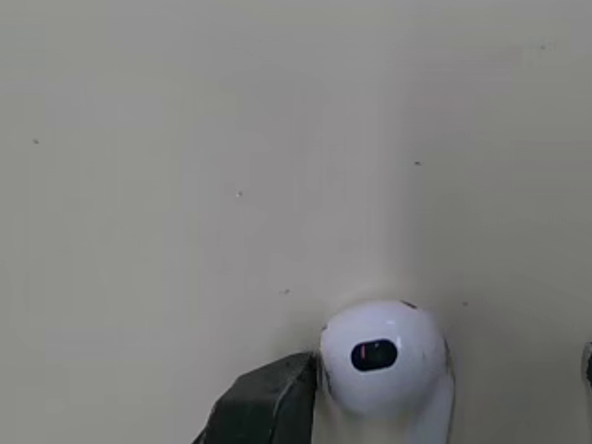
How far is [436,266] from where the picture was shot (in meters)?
0.103

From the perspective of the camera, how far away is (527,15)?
0.098 metres

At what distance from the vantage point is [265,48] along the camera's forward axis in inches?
4.09

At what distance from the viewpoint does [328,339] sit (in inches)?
3.99

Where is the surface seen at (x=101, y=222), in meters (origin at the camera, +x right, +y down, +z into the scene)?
(-0.028, 0.000, 0.110)

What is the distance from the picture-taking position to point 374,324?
0.099 meters

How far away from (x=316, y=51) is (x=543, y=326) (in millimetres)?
51

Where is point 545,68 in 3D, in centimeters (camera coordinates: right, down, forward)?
(3.5, -2.2, 9.9)

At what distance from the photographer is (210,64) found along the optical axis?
105 mm

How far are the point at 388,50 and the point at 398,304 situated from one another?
0.036 meters

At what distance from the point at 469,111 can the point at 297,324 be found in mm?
40

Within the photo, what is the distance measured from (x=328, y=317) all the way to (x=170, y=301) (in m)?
0.024

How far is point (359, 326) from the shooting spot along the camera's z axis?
0.328 feet

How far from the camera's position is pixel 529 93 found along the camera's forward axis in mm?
99

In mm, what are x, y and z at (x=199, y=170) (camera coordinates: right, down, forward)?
(-14, -7, 107)

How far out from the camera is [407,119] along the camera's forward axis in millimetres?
102

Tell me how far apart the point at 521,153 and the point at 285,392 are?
0.156ft

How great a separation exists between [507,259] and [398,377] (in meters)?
0.024
